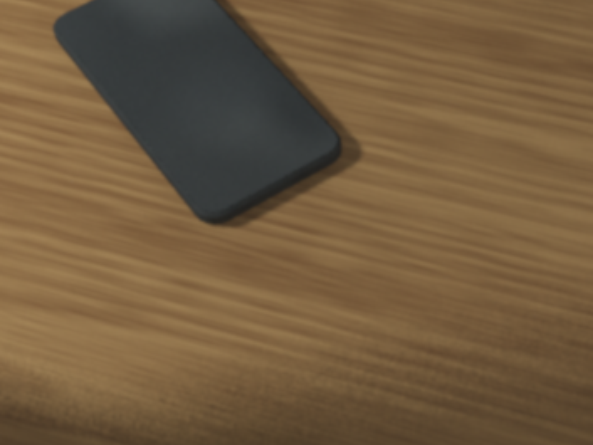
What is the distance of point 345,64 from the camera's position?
71.4cm

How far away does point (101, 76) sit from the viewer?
2.331 ft

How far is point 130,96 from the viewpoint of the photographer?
0.70 metres

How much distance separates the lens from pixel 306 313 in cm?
62.7

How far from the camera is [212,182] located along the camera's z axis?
665 mm

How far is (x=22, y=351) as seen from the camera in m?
0.63
